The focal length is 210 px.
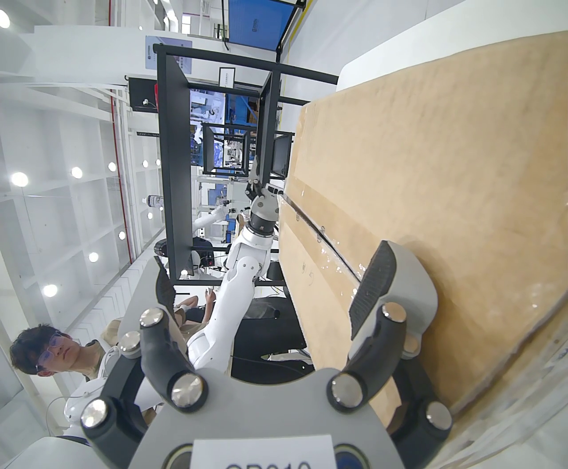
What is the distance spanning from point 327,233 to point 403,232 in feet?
0.267

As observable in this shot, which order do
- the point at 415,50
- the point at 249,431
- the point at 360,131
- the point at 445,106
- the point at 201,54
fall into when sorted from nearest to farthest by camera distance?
1. the point at 249,431
2. the point at 445,106
3. the point at 360,131
4. the point at 415,50
5. the point at 201,54

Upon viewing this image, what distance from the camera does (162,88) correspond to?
1.940 ft

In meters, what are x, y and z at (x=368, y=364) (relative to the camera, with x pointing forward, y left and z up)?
(0.061, -0.025, -0.037)

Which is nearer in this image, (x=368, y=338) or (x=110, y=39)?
(x=368, y=338)

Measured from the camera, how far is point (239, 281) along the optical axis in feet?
1.626

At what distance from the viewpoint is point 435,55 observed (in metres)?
0.256

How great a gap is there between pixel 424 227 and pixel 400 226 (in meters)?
0.015

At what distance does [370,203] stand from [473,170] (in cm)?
6.0

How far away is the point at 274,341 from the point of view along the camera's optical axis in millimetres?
906

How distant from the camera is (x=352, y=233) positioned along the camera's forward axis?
15.2 centimetres

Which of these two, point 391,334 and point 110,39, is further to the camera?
point 110,39

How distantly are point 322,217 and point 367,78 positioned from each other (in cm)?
39.3

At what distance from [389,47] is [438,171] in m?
0.408

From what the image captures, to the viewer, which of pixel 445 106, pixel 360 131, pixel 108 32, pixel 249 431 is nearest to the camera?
pixel 249 431

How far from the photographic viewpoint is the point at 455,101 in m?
0.083

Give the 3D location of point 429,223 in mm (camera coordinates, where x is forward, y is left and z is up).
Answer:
(94, -67, 5)

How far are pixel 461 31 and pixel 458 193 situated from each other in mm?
295

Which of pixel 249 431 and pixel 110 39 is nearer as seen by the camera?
pixel 249 431

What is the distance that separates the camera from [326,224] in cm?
18.9

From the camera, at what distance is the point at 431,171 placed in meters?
0.094

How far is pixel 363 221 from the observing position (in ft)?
0.465

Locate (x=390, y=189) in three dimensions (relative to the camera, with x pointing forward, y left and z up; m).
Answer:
(0.118, -0.062, 0.025)
